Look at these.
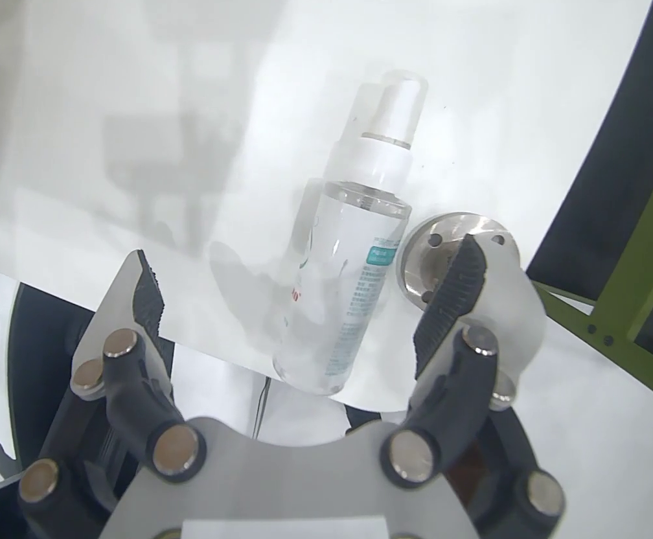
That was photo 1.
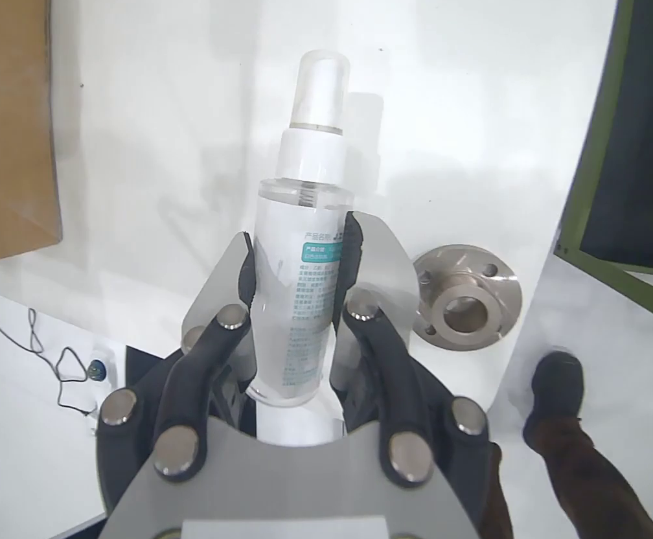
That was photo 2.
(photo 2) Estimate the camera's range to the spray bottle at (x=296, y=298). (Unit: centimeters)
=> 11.4 cm
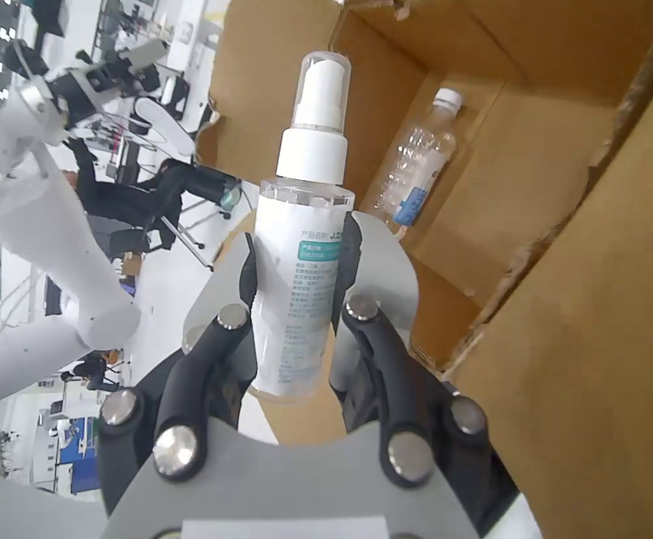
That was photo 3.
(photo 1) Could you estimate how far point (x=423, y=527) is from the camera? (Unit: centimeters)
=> 5.4 cm
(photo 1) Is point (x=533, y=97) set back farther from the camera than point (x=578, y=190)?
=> no
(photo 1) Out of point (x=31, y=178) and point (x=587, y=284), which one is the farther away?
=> point (x=587, y=284)
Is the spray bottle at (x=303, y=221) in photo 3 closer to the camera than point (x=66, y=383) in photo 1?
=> yes
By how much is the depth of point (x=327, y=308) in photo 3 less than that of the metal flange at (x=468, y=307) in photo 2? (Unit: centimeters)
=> 3.5 cm
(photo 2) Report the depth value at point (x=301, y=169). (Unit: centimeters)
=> 10.5 cm
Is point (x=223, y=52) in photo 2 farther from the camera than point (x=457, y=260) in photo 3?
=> no
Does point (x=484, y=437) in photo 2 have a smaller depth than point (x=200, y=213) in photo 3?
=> yes
